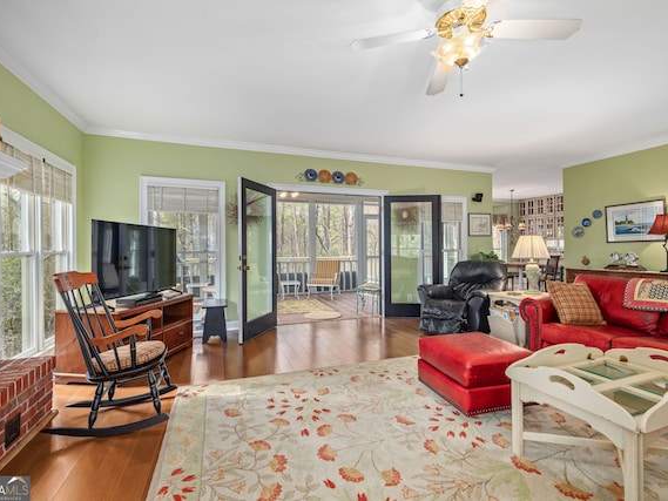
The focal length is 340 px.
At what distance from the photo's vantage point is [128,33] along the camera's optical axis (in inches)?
90.6

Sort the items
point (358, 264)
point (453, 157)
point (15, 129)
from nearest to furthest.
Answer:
point (15, 129) < point (453, 157) < point (358, 264)

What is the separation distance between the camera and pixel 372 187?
553 centimetres

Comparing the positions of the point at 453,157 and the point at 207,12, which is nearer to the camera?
the point at 207,12

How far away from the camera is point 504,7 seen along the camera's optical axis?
6.37 ft

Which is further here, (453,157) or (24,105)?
(453,157)

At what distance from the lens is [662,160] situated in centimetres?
480

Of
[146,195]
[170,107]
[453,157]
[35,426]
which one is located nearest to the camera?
[35,426]

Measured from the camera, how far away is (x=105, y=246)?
303cm

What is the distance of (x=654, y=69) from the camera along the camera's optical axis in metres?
2.88

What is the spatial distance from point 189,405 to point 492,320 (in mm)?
3193

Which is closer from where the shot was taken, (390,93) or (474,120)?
(390,93)

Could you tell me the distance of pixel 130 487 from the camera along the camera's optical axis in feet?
5.37

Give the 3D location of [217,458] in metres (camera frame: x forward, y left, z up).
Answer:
(1.86, 0.64, -1.14)

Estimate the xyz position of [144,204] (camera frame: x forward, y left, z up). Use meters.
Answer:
(4.23, 2.36, 0.57)

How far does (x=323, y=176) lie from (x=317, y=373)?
10.0ft

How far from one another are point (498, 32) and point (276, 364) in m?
3.12

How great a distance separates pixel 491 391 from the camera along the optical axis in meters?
2.23

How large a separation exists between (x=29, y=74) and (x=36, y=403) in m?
2.59

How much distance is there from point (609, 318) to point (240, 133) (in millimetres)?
4328

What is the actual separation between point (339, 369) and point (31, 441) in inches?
86.2

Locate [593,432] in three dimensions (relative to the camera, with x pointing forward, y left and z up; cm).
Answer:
(208, -158, -111)

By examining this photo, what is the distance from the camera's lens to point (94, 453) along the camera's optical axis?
1900 mm
